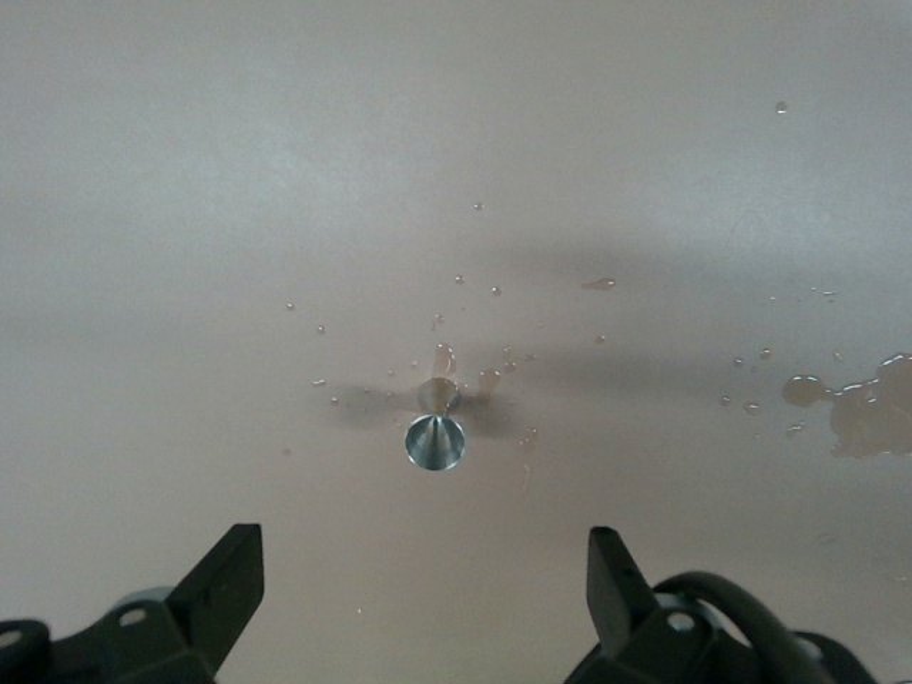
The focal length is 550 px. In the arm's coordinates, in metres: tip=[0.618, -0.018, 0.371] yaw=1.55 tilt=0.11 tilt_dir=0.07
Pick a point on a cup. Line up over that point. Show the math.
Cup: at (435, 436)
Where the gripper would land: (445, 335)
Error right in the image ≈ -0.009 m
Error up in the image ≈ -0.063 m
Image right, in the arm's axes = (cos(yaw), sin(yaw)) = (cos(1.55), sin(1.55)) = (0.021, 1.000)
Image up, in the arm's axes = (-sin(yaw), cos(yaw)) = (-1.000, 0.021)
Move = error right · image right + error up · image up = -0.009 · (0.021, 1.000) + (-0.063) · (-1.000, 0.021) = (0.063, -0.010) m
Goal = tip + move = (0.618, -0.018) + (0.063, -0.010) = (0.681, -0.028) m
Length of the move = √(0.063² + (-0.010)²) = 0.064 m
Lined up already (within 0.02 m)? 0.064 ≥ 0.02, so no
